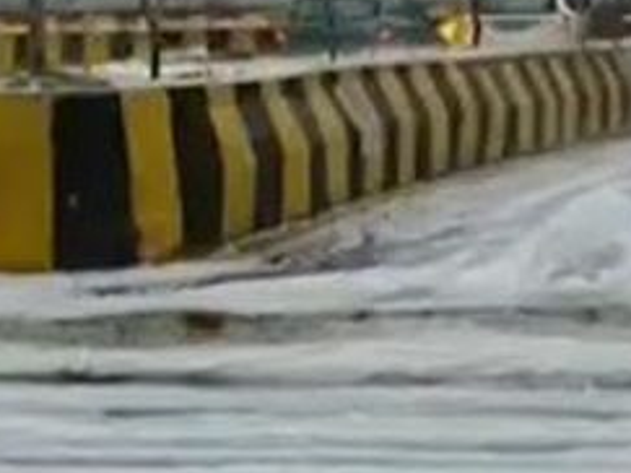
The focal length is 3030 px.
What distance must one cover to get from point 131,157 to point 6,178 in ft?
1.94

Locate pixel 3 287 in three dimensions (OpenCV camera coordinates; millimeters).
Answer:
(-1410, 229, 13831)

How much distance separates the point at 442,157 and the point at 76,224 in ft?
20.8

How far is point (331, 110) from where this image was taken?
1728 centimetres

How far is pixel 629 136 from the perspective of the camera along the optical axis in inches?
1047

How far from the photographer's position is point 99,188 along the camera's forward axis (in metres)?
14.3

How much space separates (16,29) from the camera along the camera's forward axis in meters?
38.5

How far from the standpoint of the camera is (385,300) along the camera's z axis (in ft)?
43.5

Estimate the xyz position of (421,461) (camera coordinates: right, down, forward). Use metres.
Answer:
(0.32, 0.68, 9.18)

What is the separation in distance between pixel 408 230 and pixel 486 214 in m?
0.96

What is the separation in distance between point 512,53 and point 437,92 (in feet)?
14.1

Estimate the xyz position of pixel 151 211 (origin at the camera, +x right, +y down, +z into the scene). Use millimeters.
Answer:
(-779, -118, 14528)

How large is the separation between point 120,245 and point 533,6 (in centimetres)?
3306

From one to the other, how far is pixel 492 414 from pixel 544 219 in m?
6.48

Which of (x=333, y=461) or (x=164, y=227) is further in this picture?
(x=164, y=227)

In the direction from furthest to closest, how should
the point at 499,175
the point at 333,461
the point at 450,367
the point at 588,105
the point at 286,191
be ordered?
the point at 588,105
the point at 499,175
the point at 286,191
the point at 450,367
the point at 333,461

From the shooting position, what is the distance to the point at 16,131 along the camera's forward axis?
14068 mm

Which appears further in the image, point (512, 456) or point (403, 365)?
point (403, 365)

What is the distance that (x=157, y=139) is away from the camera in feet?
47.3

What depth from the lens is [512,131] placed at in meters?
22.9

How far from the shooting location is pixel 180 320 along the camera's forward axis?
12.7m

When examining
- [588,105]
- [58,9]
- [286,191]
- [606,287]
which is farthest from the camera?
[58,9]

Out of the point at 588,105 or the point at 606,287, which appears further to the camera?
the point at 588,105
